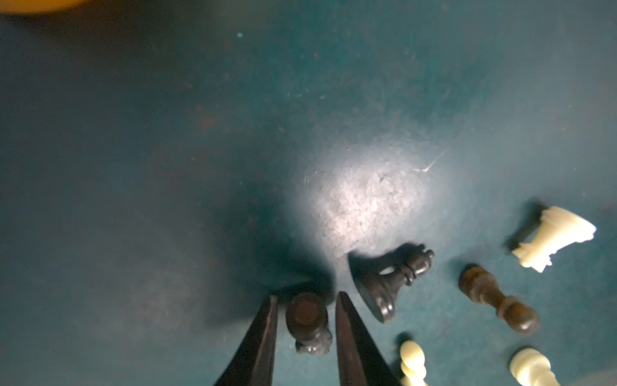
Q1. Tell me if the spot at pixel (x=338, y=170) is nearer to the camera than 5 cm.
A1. no

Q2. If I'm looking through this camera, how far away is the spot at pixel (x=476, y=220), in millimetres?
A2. roughly 98 mm

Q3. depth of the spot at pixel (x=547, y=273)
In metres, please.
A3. roughly 0.113 m

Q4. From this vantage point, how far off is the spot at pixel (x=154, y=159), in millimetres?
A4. roughly 74 mm

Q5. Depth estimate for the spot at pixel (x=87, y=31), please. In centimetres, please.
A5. roughly 6.3 cm

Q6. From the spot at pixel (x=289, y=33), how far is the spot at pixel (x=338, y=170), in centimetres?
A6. roughly 4.6 cm

